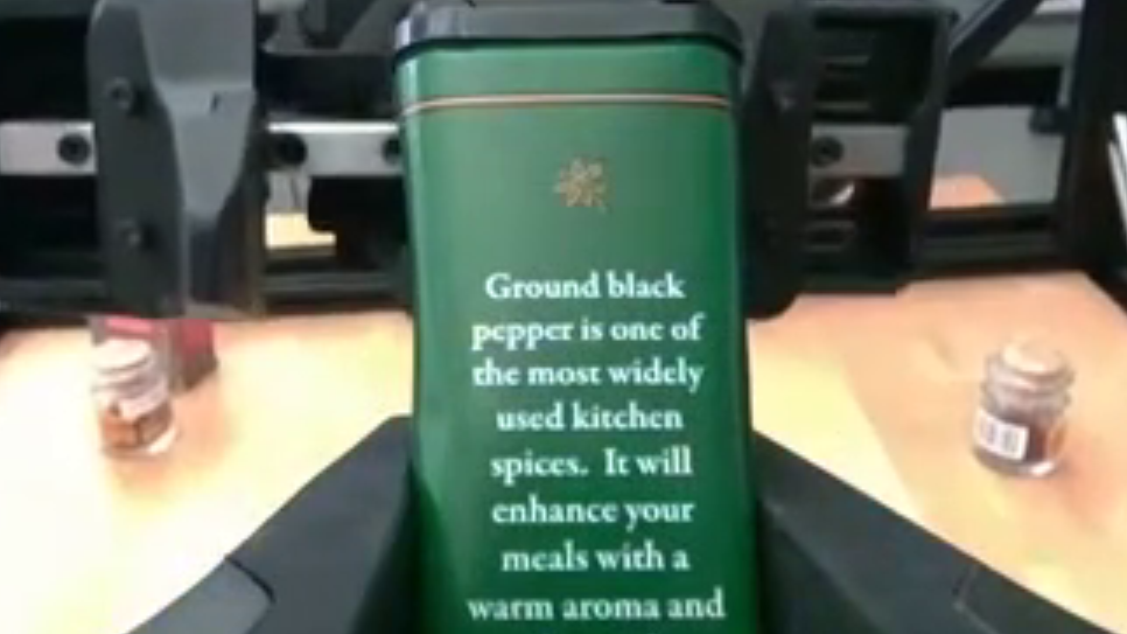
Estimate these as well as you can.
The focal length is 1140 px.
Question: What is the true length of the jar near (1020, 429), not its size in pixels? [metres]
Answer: 0.065

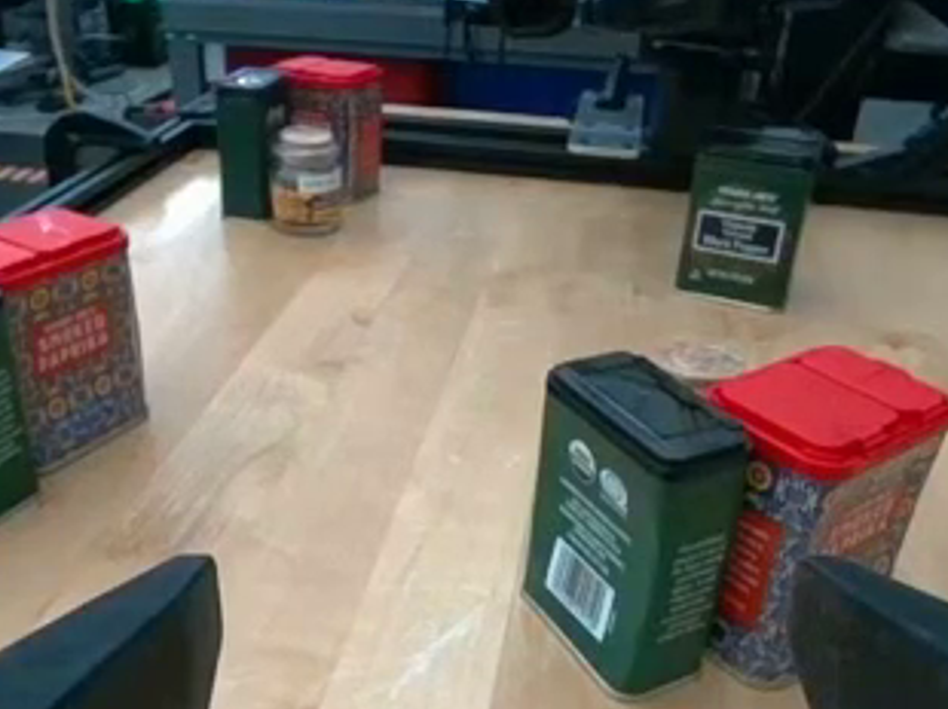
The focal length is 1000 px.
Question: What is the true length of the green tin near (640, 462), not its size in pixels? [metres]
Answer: 0.093

